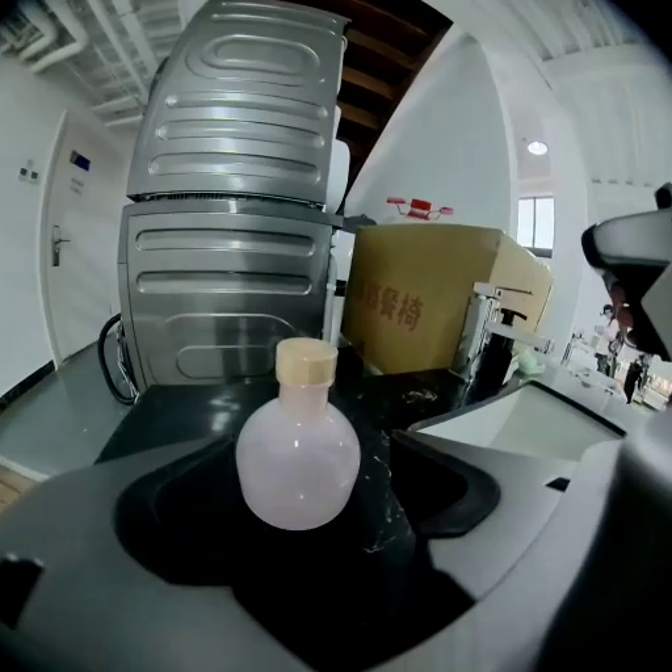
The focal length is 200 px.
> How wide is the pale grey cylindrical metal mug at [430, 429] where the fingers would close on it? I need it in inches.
I'd need a view that shows the pale grey cylindrical metal mug, and this one doesn't.
